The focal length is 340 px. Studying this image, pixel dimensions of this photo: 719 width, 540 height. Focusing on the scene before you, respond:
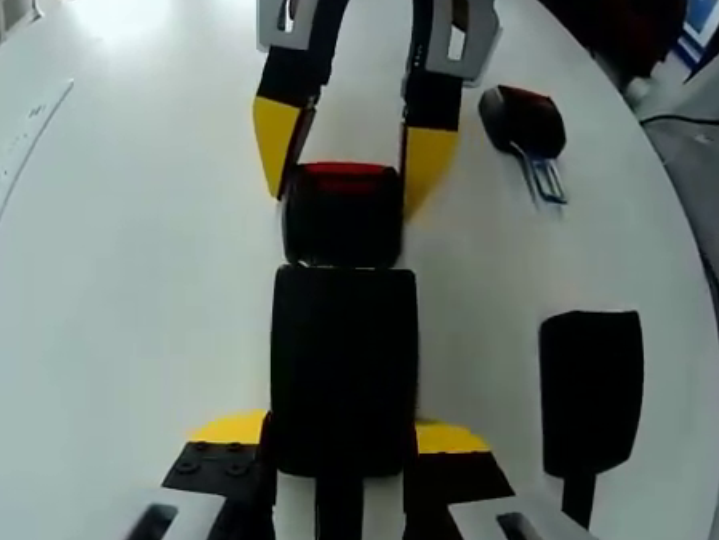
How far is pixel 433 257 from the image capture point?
15.4 cm

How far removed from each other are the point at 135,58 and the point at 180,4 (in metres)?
0.123

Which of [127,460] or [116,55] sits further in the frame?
[116,55]

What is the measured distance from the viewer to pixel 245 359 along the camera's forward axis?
0.129 m

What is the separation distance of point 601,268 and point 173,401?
0.228 m

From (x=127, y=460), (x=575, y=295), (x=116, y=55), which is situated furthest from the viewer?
(x=116, y=55)

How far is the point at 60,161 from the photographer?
160mm

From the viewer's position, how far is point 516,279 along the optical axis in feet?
0.504

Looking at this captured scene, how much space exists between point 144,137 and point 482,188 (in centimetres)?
20.5

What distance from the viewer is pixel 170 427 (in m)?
0.114

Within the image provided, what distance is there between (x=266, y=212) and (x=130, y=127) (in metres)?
0.127

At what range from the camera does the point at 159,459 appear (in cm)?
10.7

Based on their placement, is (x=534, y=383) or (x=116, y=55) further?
(x=116, y=55)

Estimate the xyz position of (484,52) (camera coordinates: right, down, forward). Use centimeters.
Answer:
(5.0, -8.3, 10.5)

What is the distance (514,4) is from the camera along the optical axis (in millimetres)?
305

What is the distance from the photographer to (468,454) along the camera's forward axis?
83 millimetres

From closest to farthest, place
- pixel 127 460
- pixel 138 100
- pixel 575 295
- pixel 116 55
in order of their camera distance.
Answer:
pixel 127 460 < pixel 575 295 < pixel 138 100 < pixel 116 55

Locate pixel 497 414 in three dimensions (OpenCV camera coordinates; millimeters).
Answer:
(60, 62, 129)

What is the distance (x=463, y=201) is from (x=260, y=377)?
0.128m

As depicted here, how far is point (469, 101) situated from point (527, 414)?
19.0 centimetres

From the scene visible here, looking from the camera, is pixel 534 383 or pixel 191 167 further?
pixel 191 167

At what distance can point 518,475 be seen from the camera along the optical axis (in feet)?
0.389

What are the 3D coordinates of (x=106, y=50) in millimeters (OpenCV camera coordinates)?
(-254, -222, 217)
